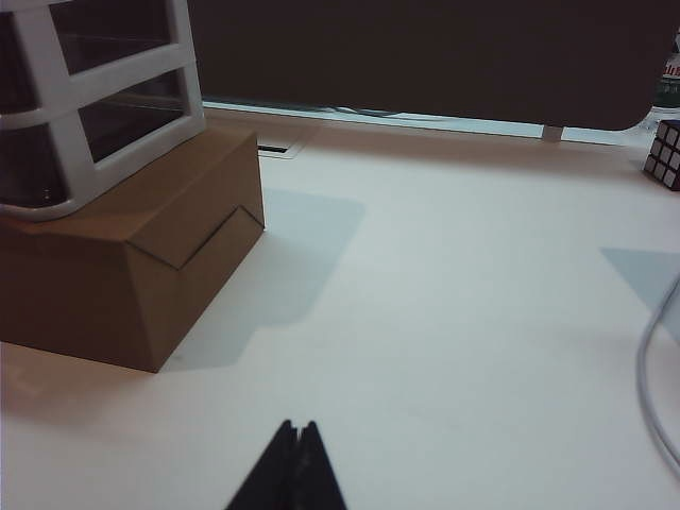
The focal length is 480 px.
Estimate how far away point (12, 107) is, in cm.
22.7
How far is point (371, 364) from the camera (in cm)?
29.2
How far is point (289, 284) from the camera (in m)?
0.358
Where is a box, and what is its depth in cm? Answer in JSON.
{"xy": [139, 267], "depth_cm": 25.2}
